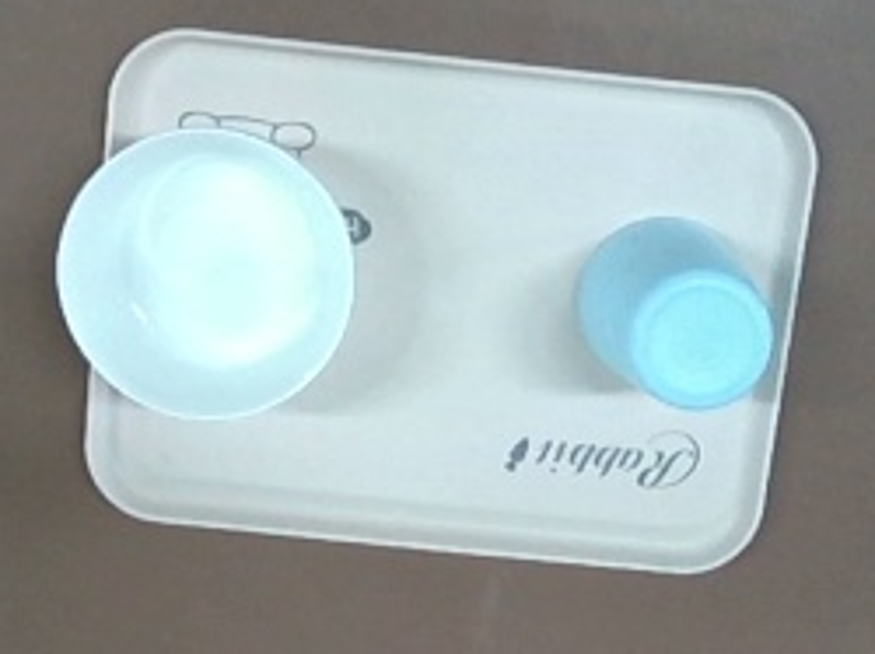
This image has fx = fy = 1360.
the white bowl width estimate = 4.7 inches.
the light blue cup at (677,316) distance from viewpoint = 20.0 inches.
